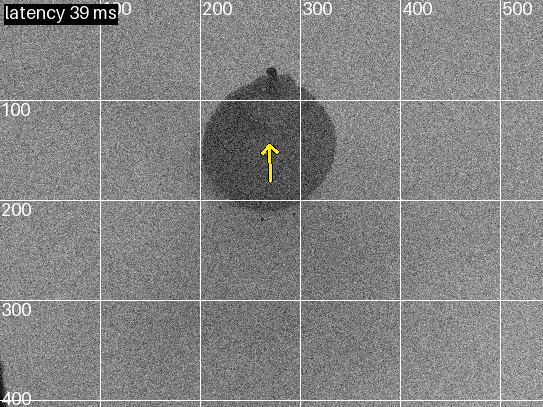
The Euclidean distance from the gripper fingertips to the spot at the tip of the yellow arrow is 34.1 centimetres.
